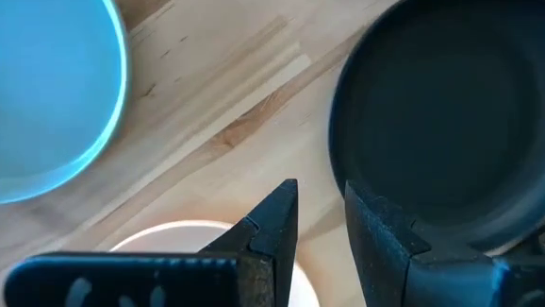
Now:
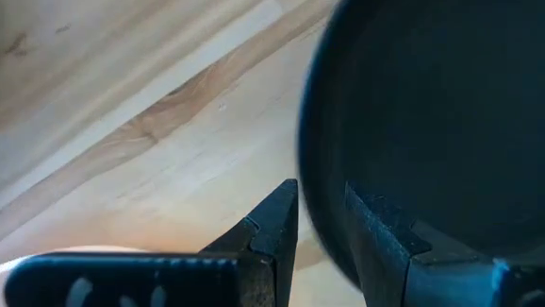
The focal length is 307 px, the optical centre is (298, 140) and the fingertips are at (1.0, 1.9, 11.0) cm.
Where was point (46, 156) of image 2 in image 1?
[160, 161]
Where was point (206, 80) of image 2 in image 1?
[265, 106]
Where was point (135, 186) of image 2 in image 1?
[217, 178]
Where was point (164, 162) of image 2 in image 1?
[237, 161]
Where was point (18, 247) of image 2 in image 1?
[131, 228]
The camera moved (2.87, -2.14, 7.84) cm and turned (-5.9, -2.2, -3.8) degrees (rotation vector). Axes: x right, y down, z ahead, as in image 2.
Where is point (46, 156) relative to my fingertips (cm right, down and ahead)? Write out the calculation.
In image 1: (160, 161)
Lens distortion: small
Without the rotation = (160, 161) rotated by (5.9, 2.2, 3.8) degrees = (174, 121)
Parallax in x = 174 - 46 = 128 px
Pixels from centre = 174 - 298 = -124 px
Depth = (focal length * move right - pixels from centre * move ahead) / parallax = (307 * 2.87 - (-124) * 7.84) / 128 = (881.09 - (-972.16)) / 128 = 1853.25 / 128 = 14.5 cm
Right of the camera ≈ -12.1 cm
Down from the camera ≈ 0.8 cm
From the fingertips = (right, down, depth) - fingertips = (-12.1, 0.8, 14.5) - (1.0, 1.9, 11.0) = (-13.1, -1.1, 3.5) cm
Would closing now pinch that exact spot? no
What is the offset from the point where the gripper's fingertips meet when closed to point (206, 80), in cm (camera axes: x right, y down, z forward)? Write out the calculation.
In image 1: (265, 106)
Lens distortion: small
Without the rotation = (265, 106) rotated by (5.9, 2.2, 3.8) degrees = (280, 72)
Parallax in x = 280 - 206 = 74 px
Pixels from centre = 280 - 298 = -18 px
Depth = (focal length * move right - pixels from centre * move ahead) / parallax = (307 * 2.87 - (-18) * 7.84) / 74 = (881.09 - (-141.12)) / 74 = 1022.21 / 74 = 13.8 cm
Right of the camera = (x - centre x) * depth / focal length = (206 - 298) * 13.8 / 307 = -4.1 cm
Down from the camera = (y - centre y) * depth / focal length = (80 - 140) * 13.8 / 307 = -2.7 cm
From the fingertips = (right, down, depth) - fingertips = (-4.1, -2.7, 13.8) - (1.0, 1.9, 11.0) = (-5.1, -4.6, 2.8) cm
Would closing now pinch that exact spot? no
